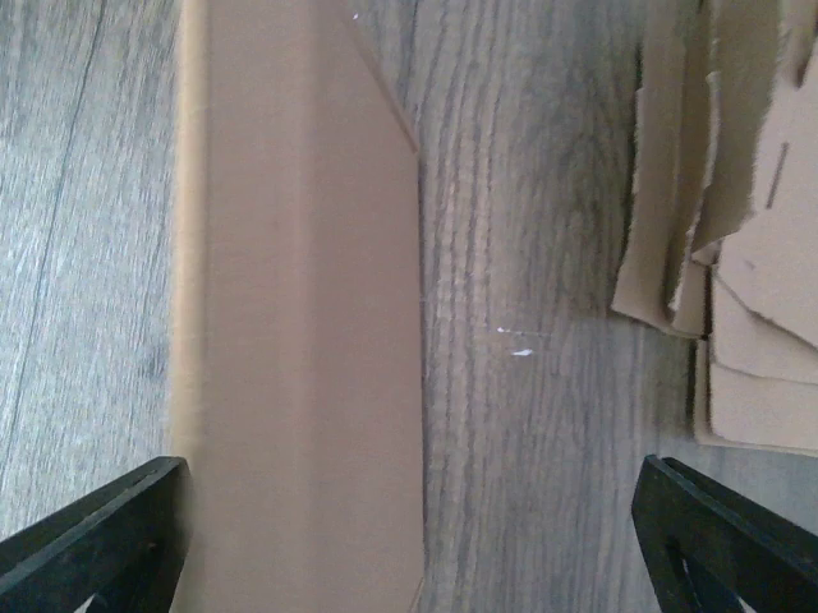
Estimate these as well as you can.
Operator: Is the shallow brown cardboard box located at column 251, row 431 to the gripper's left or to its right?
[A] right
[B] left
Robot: B
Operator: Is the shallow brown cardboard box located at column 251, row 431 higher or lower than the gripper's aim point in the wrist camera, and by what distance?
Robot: up 1.4 centimetres
